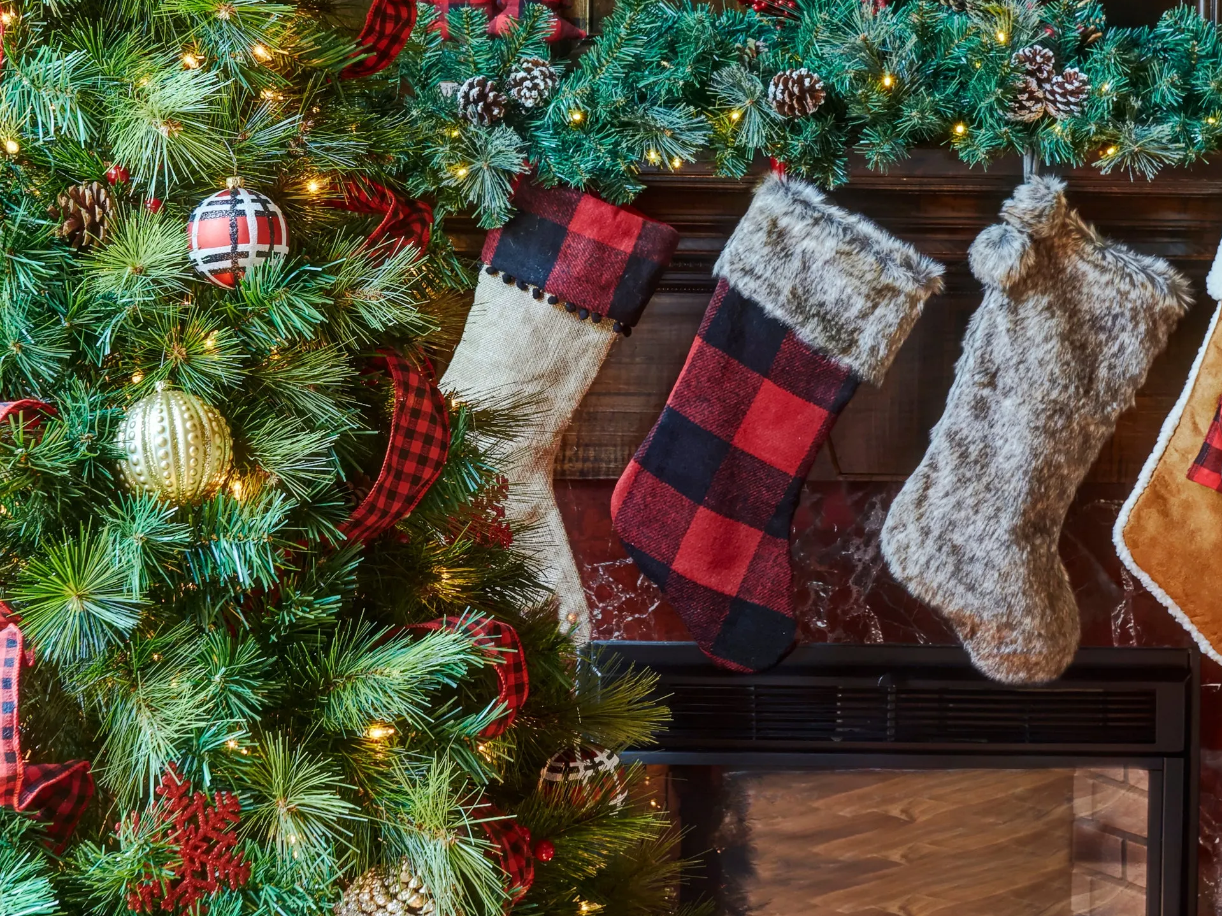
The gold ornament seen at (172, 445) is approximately 0.3 ft in width.
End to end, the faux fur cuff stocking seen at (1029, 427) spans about 1.6 ft.
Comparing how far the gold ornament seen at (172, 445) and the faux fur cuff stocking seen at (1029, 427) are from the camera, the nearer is the gold ornament.
